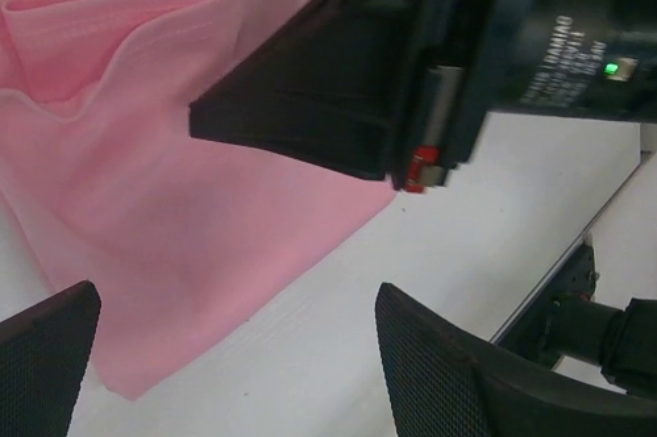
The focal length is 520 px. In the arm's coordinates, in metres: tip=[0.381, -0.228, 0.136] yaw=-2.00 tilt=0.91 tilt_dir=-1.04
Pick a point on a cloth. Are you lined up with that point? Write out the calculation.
Cloth: pixel (65, 32)
Where the gripper would land if lowered straight down: (96, 233)
Error right in the picture ≈ -0.013 m
Error up in the picture ≈ 0.086 m
Picture right, in the arm's axes = (cos(yaw), sin(yaw)) = (cos(-2.00), sin(-2.00)) = (-0.416, -0.909)
Picture up, in the arm's axes = (-sin(yaw), cos(yaw)) = (0.909, -0.416)
Move = error right × picture right + error up × picture up = -0.013 × (-0.416, -0.909) + 0.086 × (0.909, -0.416) = (0.084, -0.024) m
Goal = tip + move = (0.381, -0.228) + (0.084, -0.024) = (0.465, -0.252) m
Length of the move = √(0.084² + (-0.024)²) = 0.087 m
Lined up (within 0.02 m)? 0.087 ≥ 0.02, so no
